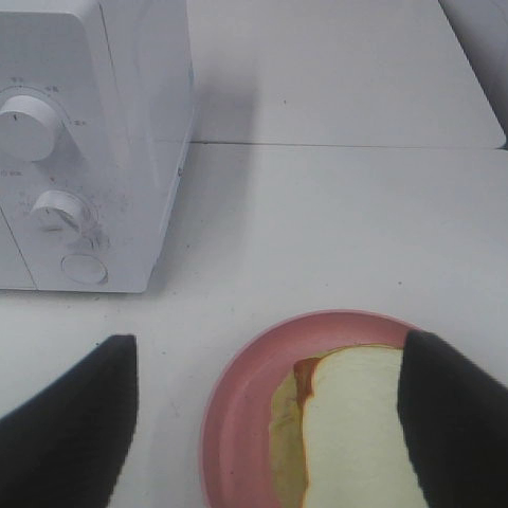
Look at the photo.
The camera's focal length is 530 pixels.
1. Suppose the picture is rotated 270 degrees clockwise. Is the round button near (28,127) then in the bottom or top half?
bottom
2. If the microwave near (62,97) were knocked straight sideways toward the farther of the photo's left and right edges, which edge would it head for, right or left?
right
